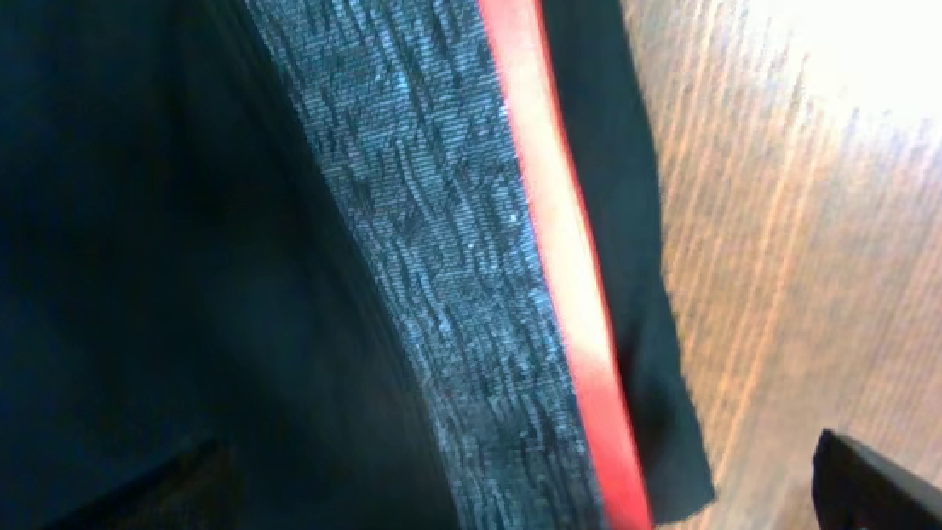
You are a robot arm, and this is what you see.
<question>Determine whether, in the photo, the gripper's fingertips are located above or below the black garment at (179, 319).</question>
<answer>Below.</answer>
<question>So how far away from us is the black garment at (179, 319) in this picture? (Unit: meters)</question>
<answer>0.154m.</answer>
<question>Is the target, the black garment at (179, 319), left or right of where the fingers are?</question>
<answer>Left.</answer>
